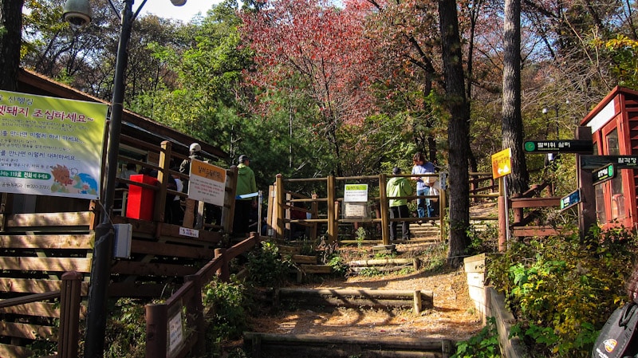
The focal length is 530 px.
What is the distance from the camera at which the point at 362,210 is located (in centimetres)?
1202

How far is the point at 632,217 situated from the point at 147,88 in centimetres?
3322

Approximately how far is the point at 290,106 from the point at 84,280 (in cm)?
1090

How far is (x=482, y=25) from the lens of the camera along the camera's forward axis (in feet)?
70.2

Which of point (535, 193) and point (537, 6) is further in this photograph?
point (537, 6)

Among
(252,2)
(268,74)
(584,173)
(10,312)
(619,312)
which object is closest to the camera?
(619,312)

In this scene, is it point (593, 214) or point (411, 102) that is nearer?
point (593, 214)

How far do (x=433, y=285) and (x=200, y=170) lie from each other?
14.8ft

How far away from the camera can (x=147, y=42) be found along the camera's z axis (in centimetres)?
3472

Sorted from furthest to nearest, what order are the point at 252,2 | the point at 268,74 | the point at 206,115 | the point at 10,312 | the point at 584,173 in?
the point at 252,2 > the point at 268,74 > the point at 206,115 > the point at 10,312 > the point at 584,173

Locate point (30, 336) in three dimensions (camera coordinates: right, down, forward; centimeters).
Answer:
(-404, 221, 741)

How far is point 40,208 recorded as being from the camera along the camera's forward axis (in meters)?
10.7

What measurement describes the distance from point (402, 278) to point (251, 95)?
15.5 meters

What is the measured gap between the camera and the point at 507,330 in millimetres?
5035

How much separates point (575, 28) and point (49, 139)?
17.7 m

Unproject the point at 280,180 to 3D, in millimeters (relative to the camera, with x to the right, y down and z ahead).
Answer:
(-855, 35, 11672)

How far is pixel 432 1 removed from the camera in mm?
14508

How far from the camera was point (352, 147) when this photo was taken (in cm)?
2111

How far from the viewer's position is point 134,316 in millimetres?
7055

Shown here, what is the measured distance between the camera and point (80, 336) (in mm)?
6969

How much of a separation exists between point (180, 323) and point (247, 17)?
63.1 ft

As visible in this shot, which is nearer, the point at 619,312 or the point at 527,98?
the point at 619,312

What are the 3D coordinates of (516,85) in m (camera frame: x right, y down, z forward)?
(4.25, -2.01, 11.38)
